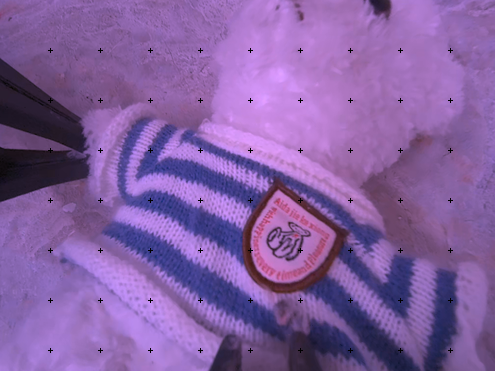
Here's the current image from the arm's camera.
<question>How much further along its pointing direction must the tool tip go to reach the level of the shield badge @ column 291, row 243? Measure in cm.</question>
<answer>approximately 3.2 centimeters</answer>
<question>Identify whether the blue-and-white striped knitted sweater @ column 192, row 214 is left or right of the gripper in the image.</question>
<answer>left</answer>
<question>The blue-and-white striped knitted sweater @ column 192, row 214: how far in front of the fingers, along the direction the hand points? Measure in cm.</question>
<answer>approximately 4.3 centimeters</answer>
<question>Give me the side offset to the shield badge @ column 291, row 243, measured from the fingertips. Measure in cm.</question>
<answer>right by 1.3 centimeters</answer>
